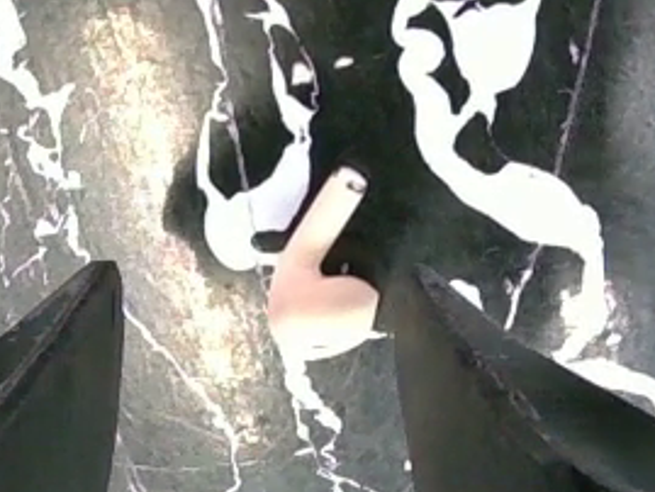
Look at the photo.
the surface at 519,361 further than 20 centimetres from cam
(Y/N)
N
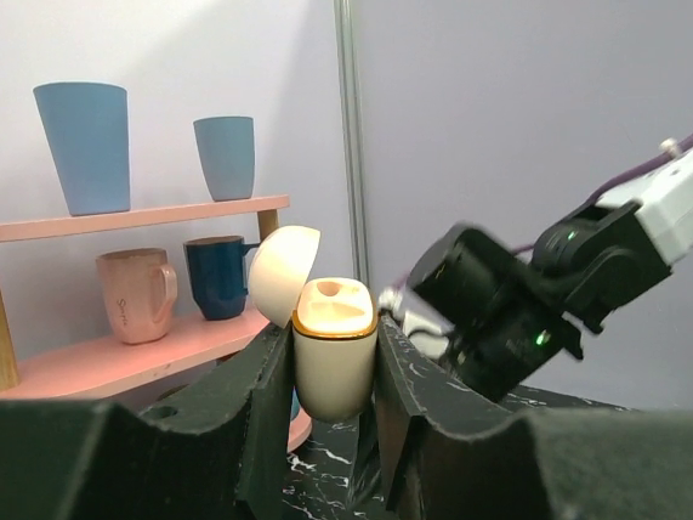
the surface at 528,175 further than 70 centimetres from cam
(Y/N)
Y
